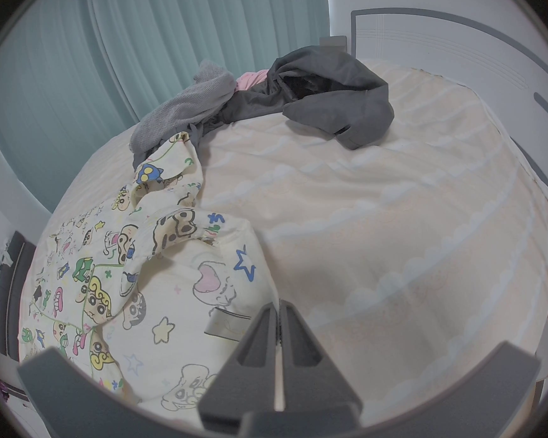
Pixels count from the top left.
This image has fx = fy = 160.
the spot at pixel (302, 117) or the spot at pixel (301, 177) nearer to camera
the spot at pixel (301, 177)
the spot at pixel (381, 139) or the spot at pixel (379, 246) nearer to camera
the spot at pixel (379, 246)
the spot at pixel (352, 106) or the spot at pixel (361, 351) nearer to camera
the spot at pixel (361, 351)
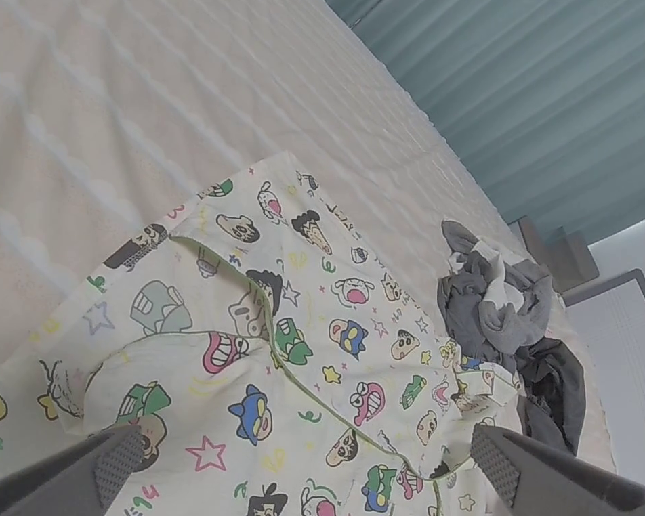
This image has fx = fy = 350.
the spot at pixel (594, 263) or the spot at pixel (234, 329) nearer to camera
the spot at pixel (234, 329)
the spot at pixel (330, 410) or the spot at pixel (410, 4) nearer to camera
the spot at pixel (330, 410)
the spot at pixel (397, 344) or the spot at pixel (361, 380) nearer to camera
the spot at pixel (361, 380)
